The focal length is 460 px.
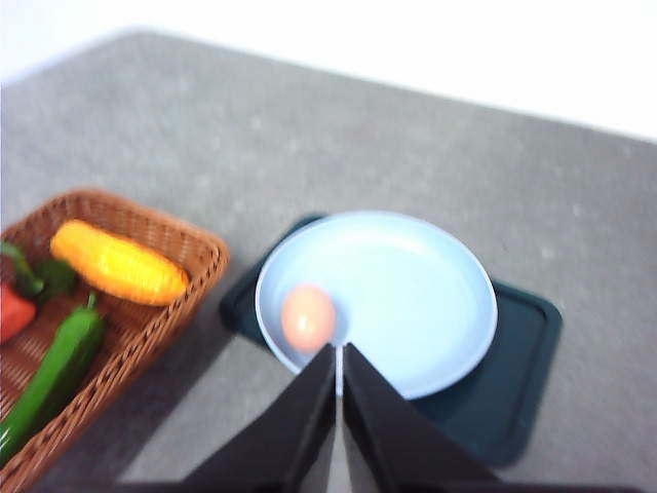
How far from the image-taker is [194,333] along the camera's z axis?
15.72 inches

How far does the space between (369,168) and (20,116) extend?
0.520 meters

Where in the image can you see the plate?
(411, 298)

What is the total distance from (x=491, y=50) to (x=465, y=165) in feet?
0.635

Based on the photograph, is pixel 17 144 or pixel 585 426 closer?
pixel 585 426

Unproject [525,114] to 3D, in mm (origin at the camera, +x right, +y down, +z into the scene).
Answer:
(272, -189, 676)

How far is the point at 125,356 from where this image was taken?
31.4 centimetres

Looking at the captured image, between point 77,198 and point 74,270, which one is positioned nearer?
point 74,270

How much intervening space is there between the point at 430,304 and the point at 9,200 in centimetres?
48.5

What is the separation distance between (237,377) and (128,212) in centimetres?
18.4

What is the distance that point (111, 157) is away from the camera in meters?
0.597

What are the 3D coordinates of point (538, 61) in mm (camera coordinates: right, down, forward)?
(272, -250, 633)

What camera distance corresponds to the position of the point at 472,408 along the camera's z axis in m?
0.346

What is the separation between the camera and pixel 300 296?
367mm

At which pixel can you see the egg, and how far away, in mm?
(309,317), 355 mm

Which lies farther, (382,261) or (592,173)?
(592,173)

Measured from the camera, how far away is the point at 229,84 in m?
0.750

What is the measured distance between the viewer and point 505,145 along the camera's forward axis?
0.618 m

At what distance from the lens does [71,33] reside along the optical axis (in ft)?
2.981
